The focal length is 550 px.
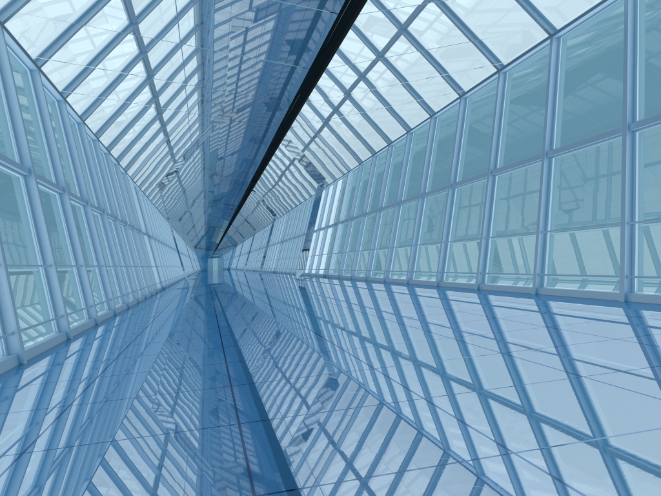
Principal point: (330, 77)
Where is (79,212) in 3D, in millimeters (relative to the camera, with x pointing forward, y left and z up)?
(20530, 9445, -5052)

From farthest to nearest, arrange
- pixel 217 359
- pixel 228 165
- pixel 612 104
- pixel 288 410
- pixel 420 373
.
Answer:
pixel 612 104, pixel 228 165, pixel 217 359, pixel 420 373, pixel 288 410

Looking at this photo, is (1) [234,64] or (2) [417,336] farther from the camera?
(1) [234,64]

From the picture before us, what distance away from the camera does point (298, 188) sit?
87.6 ft

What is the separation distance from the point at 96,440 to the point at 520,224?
37.2m

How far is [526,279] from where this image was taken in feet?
115

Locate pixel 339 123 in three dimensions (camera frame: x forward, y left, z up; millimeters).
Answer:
(13201, -226, -1112)

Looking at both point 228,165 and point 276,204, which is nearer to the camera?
point 228,165

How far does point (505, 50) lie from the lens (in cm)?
1050

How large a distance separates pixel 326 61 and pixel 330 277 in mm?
16630

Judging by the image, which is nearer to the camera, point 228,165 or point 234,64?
point 234,64

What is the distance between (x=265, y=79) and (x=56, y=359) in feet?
16.1

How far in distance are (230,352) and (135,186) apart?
2114cm

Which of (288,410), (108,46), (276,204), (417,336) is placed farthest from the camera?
(276,204)

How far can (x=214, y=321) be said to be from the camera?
8.12m

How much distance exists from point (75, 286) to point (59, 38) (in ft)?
41.4

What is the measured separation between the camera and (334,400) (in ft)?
10.2

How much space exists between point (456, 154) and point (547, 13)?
5582mm

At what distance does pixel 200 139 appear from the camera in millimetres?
14052

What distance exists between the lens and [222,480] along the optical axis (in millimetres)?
2081

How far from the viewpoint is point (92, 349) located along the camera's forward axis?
6.05 metres

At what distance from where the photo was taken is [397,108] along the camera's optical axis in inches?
526

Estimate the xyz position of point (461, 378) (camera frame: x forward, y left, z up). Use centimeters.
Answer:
(342, -82, -188)
